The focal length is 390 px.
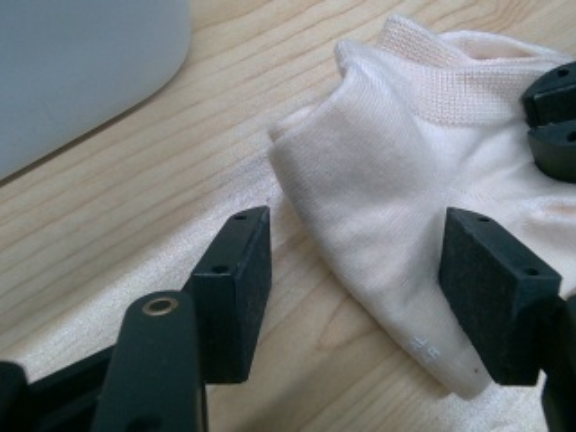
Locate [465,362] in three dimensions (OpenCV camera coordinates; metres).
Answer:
(0.041, 0.034, 0.086)

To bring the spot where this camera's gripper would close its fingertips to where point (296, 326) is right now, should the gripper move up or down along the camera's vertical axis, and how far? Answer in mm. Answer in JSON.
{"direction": "down", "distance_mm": 22}

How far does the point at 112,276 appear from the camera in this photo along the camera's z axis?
0.106m

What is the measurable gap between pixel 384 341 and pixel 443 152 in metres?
0.054

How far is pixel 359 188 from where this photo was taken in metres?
0.092

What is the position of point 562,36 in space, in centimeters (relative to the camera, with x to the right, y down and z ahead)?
(12.5, -8.2, 16.7)

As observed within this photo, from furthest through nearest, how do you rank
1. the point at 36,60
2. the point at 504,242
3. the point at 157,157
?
the point at 157,157
the point at 36,60
the point at 504,242

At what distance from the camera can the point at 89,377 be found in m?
0.064

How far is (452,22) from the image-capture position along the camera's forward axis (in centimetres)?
16.2

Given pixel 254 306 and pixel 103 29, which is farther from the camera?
pixel 103 29

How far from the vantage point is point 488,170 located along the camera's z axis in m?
0.106

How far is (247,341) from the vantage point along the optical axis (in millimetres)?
73

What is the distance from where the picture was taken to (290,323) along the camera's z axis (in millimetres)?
105

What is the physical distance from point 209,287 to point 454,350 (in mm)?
59

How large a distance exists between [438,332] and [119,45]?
0.109 metres

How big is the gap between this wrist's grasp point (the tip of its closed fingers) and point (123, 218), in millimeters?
65

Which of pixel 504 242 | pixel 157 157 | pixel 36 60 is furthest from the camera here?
pixel 157 157

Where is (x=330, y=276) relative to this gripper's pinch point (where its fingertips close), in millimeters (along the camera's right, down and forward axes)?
(-7, 10, -1)

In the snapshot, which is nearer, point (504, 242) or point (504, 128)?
point (504, 242)

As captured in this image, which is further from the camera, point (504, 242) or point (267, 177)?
point (267, 177)

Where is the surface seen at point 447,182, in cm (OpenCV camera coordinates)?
(4.3, -0.9, 10.2)

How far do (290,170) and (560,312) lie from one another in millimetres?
59

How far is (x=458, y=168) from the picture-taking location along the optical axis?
10.5 cm

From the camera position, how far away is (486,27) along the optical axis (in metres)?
0.163

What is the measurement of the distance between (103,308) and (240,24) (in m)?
0.110

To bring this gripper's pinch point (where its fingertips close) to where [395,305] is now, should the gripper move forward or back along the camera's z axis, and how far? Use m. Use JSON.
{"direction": "back", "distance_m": 0.023}
